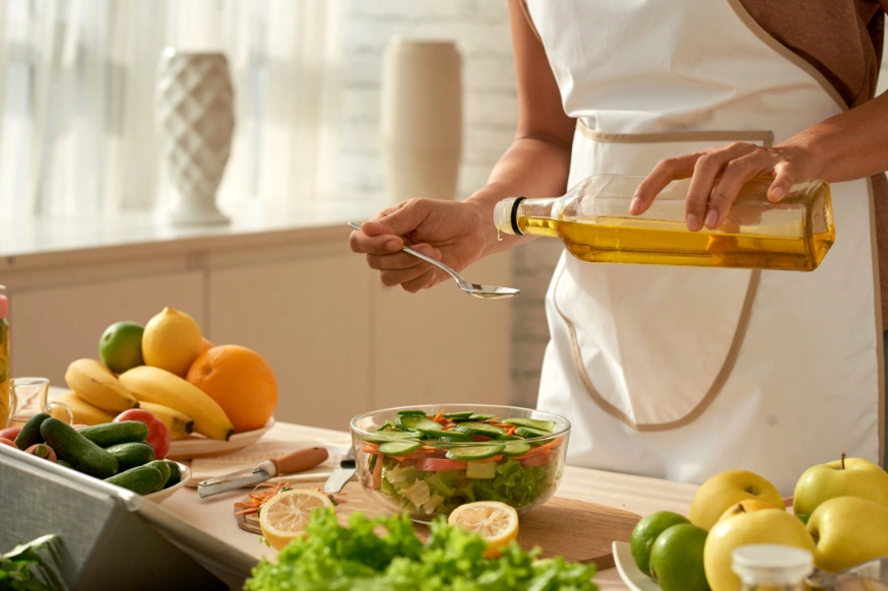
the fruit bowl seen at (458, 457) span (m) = 0.2
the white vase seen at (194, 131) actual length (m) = 0.3
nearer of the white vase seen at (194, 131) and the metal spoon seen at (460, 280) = metal spoon
